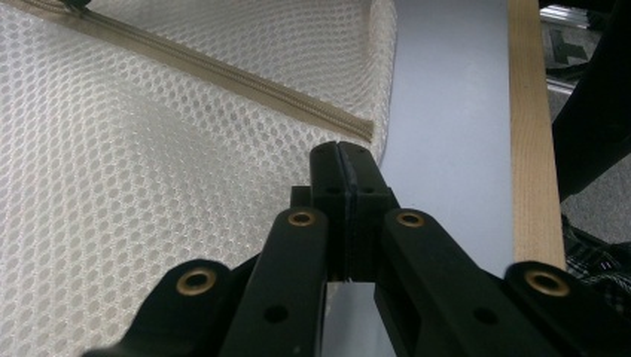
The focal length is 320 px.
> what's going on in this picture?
a black gripper is reaching over a pale table with a wooden edge, right by the corner of some off-white fabric.
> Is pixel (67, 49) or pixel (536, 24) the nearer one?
pixel (67, 49)
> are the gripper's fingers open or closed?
they're closed, with the tips pressed together.
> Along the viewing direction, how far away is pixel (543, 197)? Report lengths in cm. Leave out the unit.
13.9
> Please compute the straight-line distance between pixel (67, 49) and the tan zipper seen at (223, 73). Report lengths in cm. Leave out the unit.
5.8
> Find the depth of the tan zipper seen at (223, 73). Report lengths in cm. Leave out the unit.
12.1
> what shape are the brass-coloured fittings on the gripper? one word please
round
